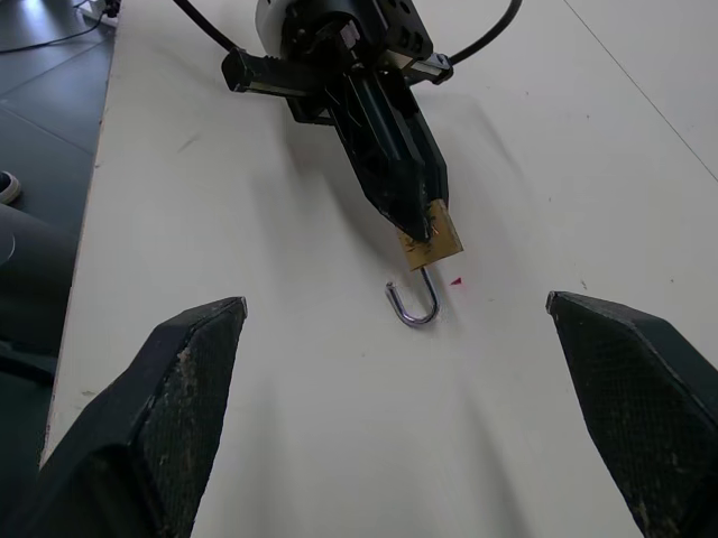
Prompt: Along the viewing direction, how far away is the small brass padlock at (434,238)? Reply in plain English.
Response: The small brass padlock at (434,238) is at a depth of 182 mm.

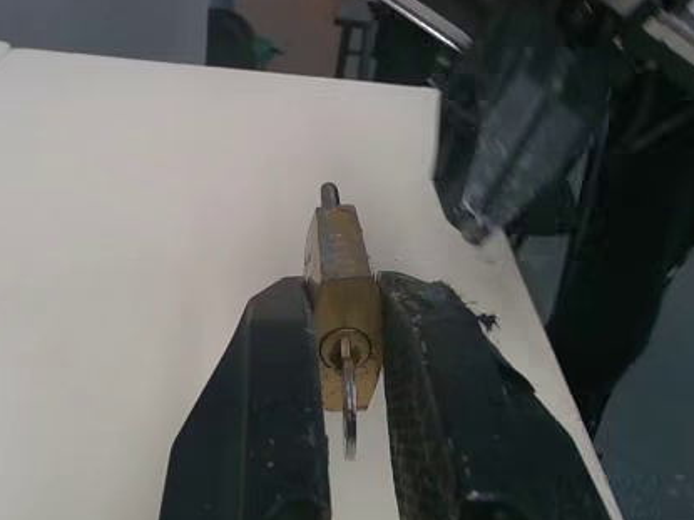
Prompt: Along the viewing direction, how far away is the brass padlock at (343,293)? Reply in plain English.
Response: The brass padlock at (343,293) is at a depth of 96 mm.

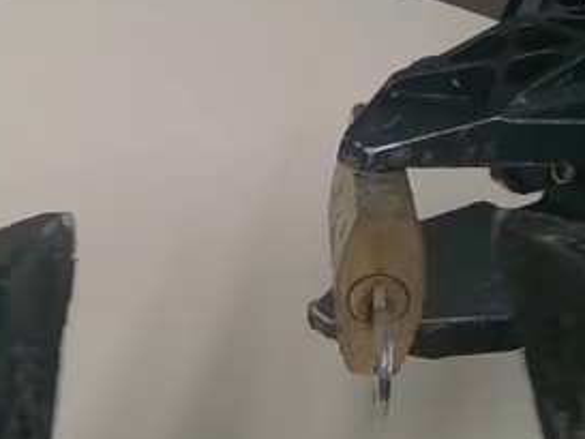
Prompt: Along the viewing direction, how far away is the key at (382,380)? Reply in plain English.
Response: The key at (382,380) is at a depth of 108 mm.

